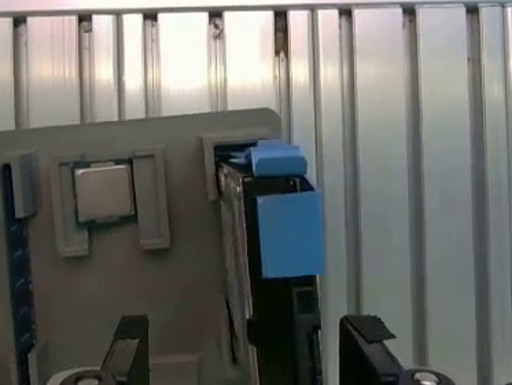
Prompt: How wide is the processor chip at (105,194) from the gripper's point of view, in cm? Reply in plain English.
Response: The processor chip at (105,194) is approximately 3.1 cm in width.

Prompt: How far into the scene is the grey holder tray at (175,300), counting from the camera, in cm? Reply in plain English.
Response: The range from the camera to the grey holder tray at (175,300) is 32.1 cm.

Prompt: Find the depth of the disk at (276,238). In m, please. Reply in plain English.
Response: The disk at (276,238) lies at roughly 0.172 m from the camera.

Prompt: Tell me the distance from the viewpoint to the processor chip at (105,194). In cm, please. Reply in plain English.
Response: The processor chip at (105,194) appears at a camera distance of 31.3 cm.

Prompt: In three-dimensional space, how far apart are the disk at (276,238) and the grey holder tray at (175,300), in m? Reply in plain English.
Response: The vector from the disk at (276,238) to the grey holder tray at (175,300) has a length of 0.168 m.

